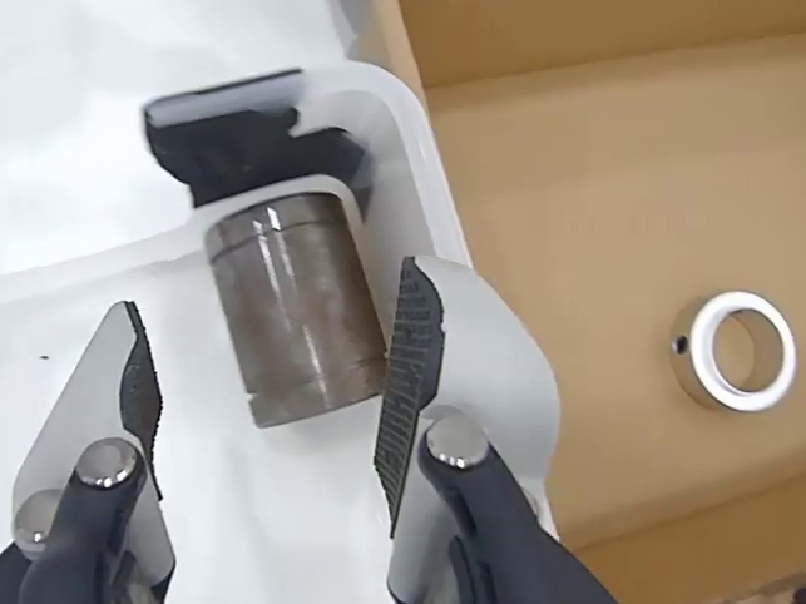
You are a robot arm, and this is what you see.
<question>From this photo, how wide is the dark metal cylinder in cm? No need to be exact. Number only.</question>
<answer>5</answer>
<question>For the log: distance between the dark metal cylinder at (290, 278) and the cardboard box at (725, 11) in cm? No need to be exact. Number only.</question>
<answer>22</answer>
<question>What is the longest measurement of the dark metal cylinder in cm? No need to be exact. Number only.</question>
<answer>7</answer>
